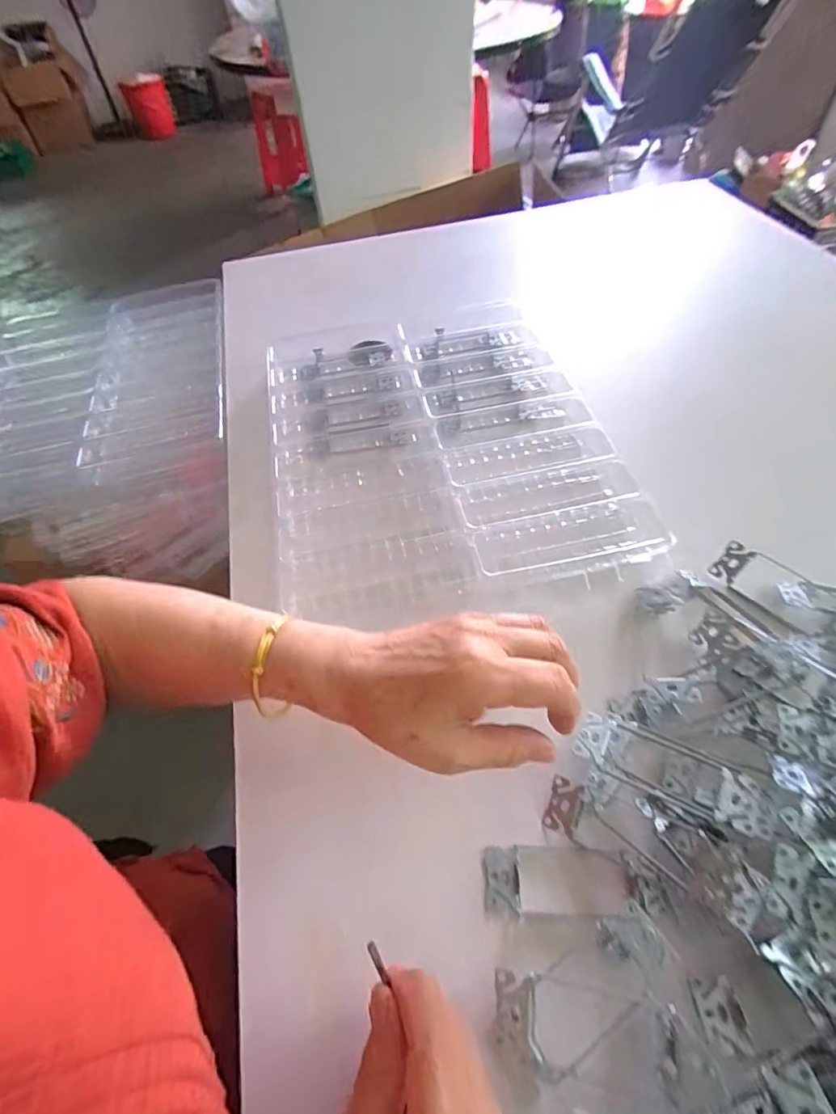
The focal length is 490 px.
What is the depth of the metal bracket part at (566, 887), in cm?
30.5
